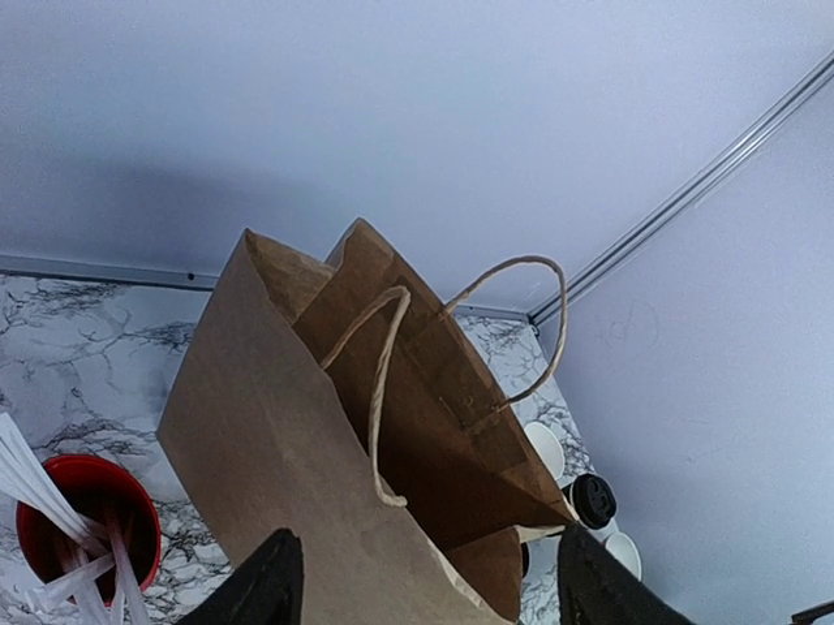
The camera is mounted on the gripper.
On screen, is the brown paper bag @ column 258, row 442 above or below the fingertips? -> The brown paper bag @ column 258, row 442 appears above the fingertips in the frame.
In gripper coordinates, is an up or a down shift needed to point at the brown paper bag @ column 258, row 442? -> Shift down.
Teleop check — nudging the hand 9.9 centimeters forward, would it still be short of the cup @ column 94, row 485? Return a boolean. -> true
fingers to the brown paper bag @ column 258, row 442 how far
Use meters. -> Something like 0.190 meters.
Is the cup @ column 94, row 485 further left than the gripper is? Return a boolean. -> true
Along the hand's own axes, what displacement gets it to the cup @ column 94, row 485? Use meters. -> You'd move 0.269 meters left, 0.146 meters down and 0.127 meters forward.
